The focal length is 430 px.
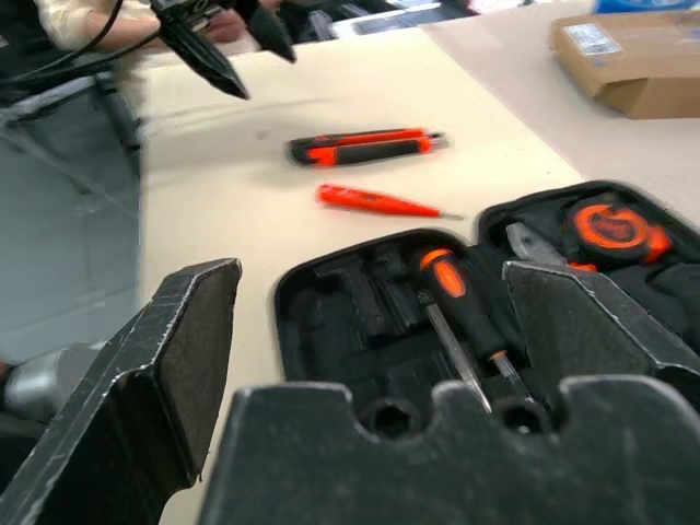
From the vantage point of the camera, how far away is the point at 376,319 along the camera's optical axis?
26.9 centimetres

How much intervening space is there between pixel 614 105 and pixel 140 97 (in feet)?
1.75

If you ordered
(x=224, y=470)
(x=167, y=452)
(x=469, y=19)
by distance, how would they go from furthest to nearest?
1. (x=469, y=19)
2. (x=167, y=452)
3. (x=224, y=470)

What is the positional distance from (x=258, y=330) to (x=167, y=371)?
22.9 centimetres

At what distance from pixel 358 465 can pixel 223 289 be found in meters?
0.06

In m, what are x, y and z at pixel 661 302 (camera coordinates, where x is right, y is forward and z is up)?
(0.192, 0.262, -0.026)

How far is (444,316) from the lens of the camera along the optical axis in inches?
10.73

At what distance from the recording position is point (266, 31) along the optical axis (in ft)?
1.24

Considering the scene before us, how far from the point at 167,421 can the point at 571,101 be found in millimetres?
477

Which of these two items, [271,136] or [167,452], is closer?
[167,452]

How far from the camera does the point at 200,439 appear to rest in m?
0.07

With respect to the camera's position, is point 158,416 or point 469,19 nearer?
point 158,416

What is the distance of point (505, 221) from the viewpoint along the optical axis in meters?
0.32

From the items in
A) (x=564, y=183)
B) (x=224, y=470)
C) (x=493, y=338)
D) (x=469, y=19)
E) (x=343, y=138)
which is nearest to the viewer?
(x=224, y=470)

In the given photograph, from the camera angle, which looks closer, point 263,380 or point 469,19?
point 263,380

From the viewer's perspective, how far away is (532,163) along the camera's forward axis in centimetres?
36.1

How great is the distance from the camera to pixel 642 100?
1.266 ft

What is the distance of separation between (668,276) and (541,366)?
248 millimetres

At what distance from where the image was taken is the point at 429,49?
0.55m

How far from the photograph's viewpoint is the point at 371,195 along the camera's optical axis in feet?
1.14

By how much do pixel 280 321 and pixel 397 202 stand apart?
0.14 meters

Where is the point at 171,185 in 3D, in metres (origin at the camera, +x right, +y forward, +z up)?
(-0.164, 0.403, 0.070)

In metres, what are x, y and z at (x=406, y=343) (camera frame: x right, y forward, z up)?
(0.037, 0.270, -0.052)
